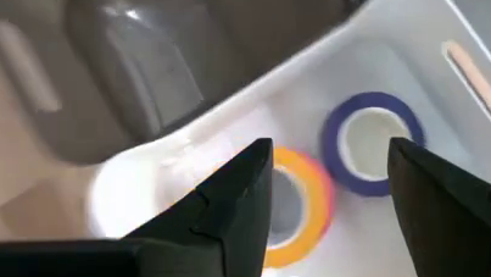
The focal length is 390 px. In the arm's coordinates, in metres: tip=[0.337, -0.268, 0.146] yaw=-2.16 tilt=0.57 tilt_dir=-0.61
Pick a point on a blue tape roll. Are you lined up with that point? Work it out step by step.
Blue tape roll: pixel (369, 140)
Spot straight below the gripper: (316, 162)
Error right in the picture ≈ 0.034 m
Error up in the picture ≈ 0.013 m
Picture right, in the arm's axes = (cos(yaw), sin(yaw)) = (cos(-2.16), sin(-2.16)) = (-0.556, -0.831)
Picture up, in the arm's axes = (-sin(yaw), cos(yaw)) = (0.831, -0.556)
Move = error right × picture right + error up × picture up = 0.034 × (-0.556, -0.831) + 0.013 × (0.831, -0.556) = (-0.008, -0.035) m
Target = tip + move = (0.337, -0.268) + (-0.008, -0.035) = (0.329, -0.303) m
Distance to move = √((-0.008)² + (-0.035)²) = 0.036 m
Lined up (within 0.02 m)? 0.036 ≥ 0.02, so no
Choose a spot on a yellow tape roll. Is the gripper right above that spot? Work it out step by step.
Yellow tape roll: pixel (299, 200)
Spot straight below the gripper: (316, 162)
Error right in the picture ≈ -0.009 m
Error up in the picture ≈ -0.019 m
Picture right, in the arm's axes = (cos(yaw), sin(yaw)) = (cos(-2.16), sin(-2.16)) = (-0.556, -0.831)
Picture up, in the arm's axes = (-sin(yaw), cos(yaw)) = (0.831, -0.556)
Move = error right × picture right + error up × picture up = -0.009 × (-0.556, -0.831) + (-0.019) × (0.831, -0.556) = (-0.011, 0.018) m
Target = tip + move = (0.337, -0.268) + (-0.011, 0.018) = (0.326, -0.250) m
Distance to move = √((-0.011)² + 0.018²) = 0.021 m
Lined up (within 0.02 m)? 0.021 ≥ 0.02, so no
